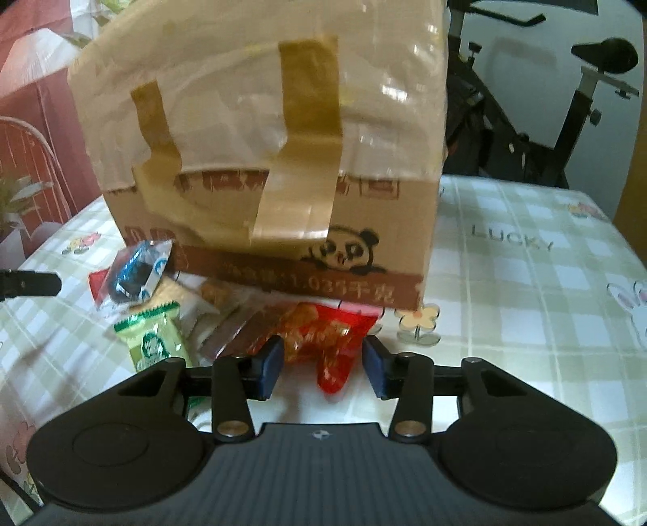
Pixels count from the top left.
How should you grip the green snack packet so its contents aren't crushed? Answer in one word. Gently
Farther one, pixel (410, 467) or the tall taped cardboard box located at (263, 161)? tall taped cardboard box located at (263, 161)
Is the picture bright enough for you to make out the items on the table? Yes, the scene is well lit and the items on the table are easy to make out.
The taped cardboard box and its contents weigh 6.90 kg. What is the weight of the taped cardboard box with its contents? 6.90 kg
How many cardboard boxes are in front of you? One box
